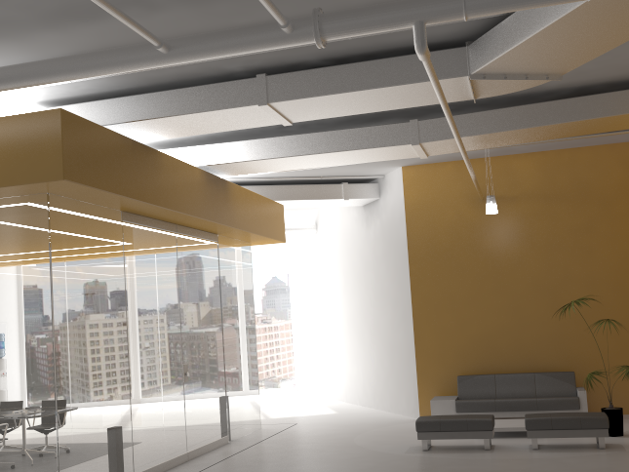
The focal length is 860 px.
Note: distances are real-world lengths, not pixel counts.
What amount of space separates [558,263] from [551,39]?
26.0 feet

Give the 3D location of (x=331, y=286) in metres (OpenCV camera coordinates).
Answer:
(0.37, 1.16, 19.92)

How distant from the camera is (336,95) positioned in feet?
29.4

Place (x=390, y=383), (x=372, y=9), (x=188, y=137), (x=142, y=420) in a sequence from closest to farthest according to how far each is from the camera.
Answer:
1. (x=372, y=9)
2. (x=142, y=420)
3. (x=188, y=137)
4. (x=390, y=383)

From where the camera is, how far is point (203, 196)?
1180cm

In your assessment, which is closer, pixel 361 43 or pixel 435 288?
pixel 361 43

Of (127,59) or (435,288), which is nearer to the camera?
(127,59)

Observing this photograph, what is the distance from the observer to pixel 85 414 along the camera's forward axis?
908 centimetres

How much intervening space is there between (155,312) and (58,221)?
2596 mm

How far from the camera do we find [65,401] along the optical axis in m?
8.72

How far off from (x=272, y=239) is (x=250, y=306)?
1240 mm

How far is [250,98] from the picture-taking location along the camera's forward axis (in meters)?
9.13

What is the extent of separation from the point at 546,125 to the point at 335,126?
2.83 m

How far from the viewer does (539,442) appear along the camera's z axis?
39.2 feet

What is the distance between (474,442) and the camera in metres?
12.2

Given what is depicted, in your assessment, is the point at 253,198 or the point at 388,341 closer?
the point at 253,198

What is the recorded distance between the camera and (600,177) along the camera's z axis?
14.9 meters

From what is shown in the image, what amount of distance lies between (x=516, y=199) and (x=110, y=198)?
8.16 m

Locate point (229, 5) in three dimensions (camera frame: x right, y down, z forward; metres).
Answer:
(-0.72, -1.95, 7.31)

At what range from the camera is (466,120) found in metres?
11.2

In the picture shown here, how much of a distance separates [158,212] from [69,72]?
3.71 metres

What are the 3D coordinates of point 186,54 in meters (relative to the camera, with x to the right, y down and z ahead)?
(-1.03, -1.46, 6.93)

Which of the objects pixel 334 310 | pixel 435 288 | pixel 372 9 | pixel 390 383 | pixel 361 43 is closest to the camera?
pixel 372 9
